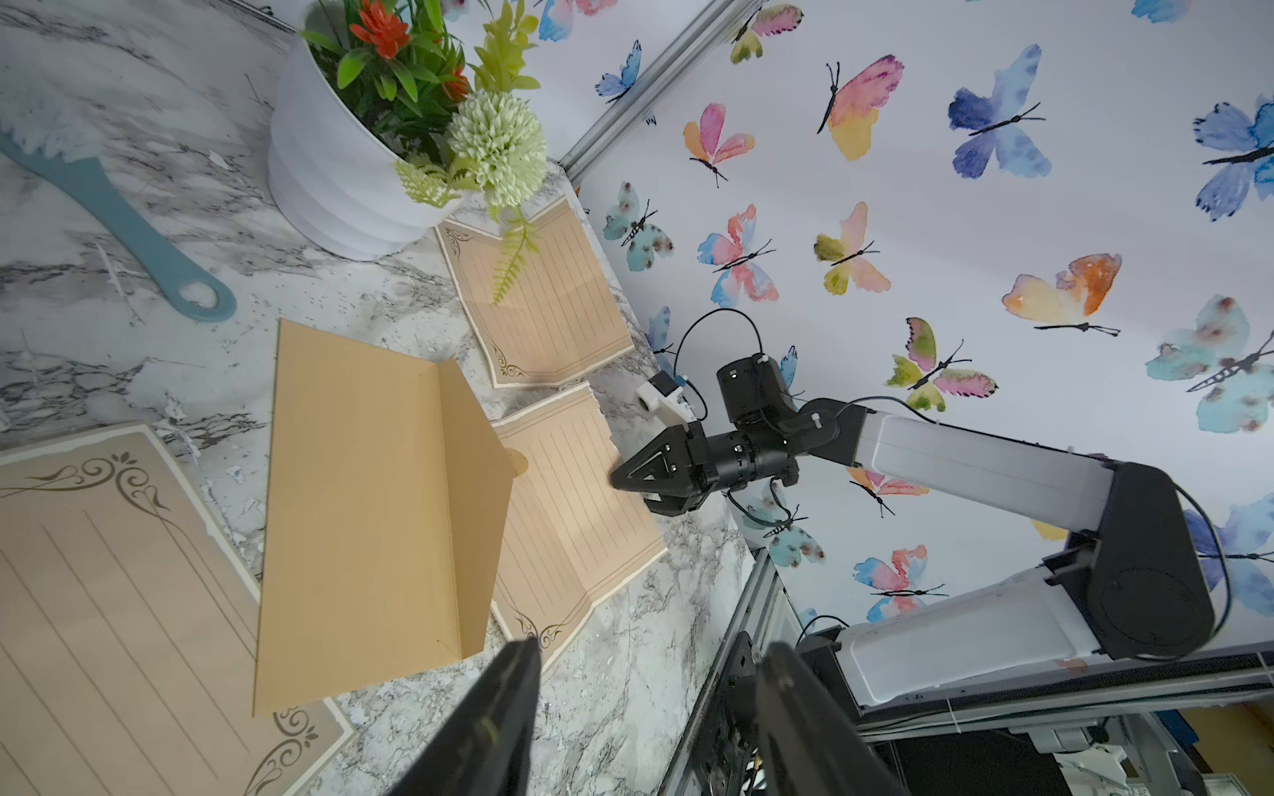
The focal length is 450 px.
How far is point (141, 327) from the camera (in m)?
0.241
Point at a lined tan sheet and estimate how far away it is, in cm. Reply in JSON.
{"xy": [581, 534], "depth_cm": 41.6}
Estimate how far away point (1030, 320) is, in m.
0.590
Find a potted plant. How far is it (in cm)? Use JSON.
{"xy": [355, 147], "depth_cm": 27.3}
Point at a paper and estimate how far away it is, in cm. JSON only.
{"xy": [126, 582], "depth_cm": 20.0}
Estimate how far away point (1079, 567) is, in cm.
32.9
